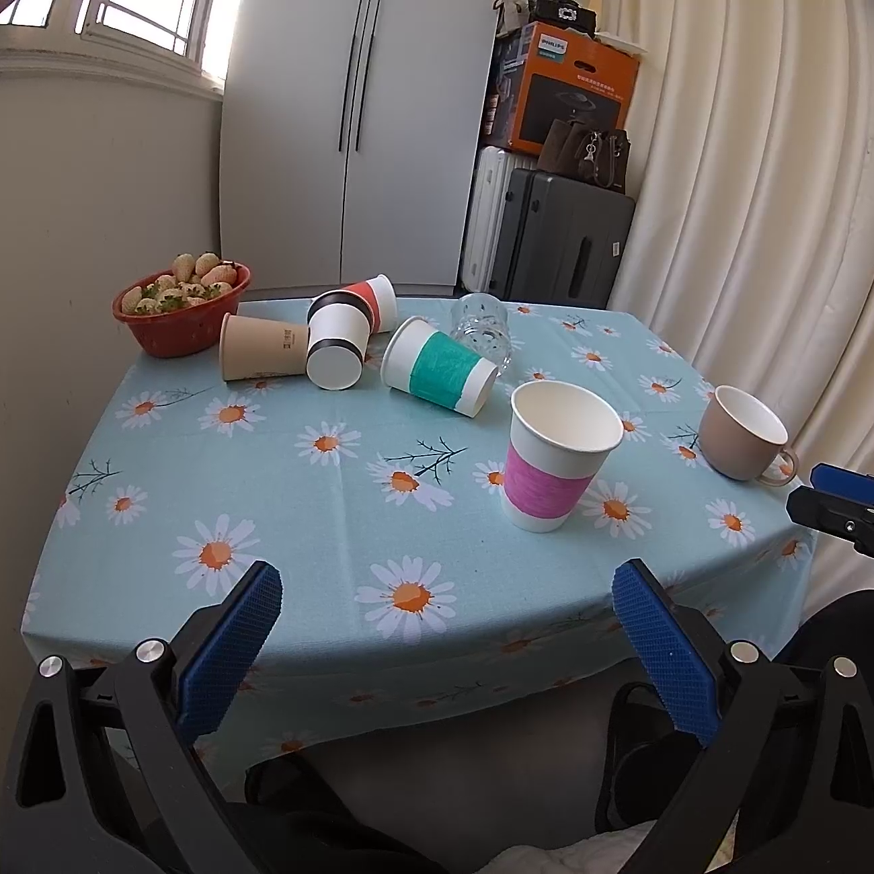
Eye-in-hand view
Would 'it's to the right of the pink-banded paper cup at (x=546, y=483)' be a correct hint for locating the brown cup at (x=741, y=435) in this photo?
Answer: Yes.
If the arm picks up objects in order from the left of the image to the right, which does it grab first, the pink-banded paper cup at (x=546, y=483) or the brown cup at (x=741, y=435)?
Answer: The pink-banded paper cup.
